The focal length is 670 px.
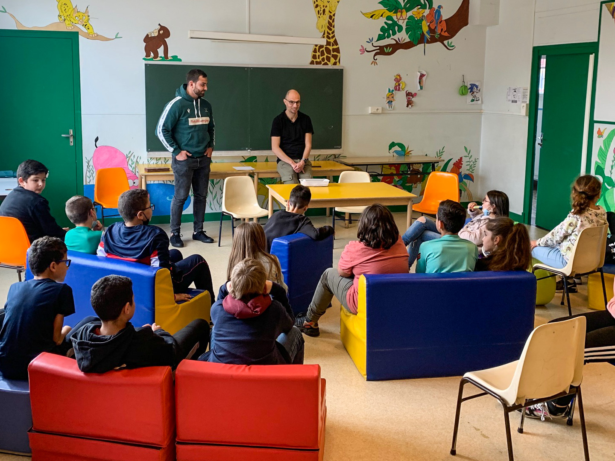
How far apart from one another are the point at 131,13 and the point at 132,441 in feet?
18.9

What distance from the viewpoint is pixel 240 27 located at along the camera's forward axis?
24.9 ft

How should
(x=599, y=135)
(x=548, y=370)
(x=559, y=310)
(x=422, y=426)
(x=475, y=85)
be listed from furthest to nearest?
(x=475, y=85) → (x=599, y=135) → (x=559, y=310) → (x=422, y=426) → (x=548, y=370)

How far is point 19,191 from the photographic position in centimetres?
455

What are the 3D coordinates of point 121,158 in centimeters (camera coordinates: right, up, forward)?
(-210, 81, 751)

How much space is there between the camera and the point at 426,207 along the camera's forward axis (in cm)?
684

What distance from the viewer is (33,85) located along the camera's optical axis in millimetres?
7110

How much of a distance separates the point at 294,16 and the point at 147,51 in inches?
69.0

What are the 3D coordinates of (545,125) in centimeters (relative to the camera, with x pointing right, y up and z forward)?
(273, 121, 772)

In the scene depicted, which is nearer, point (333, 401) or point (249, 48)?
point (333, 401)

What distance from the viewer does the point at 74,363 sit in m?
2.56

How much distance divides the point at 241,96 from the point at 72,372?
5594mm

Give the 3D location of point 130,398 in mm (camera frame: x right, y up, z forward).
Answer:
(-668, -634, 2507)

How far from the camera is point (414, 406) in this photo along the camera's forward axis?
134 inches

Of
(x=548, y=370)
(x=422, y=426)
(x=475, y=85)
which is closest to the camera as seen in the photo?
(x=548, y=370)

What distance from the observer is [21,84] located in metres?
7.08

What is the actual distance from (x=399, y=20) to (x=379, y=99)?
0.97m

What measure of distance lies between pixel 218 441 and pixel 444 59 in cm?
690

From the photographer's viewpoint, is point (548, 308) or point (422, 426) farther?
point (548, 308)

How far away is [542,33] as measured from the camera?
24.9 ft

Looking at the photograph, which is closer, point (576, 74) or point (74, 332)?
point (74, 332)

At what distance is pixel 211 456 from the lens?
2596 mm

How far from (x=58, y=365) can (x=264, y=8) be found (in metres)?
5.95
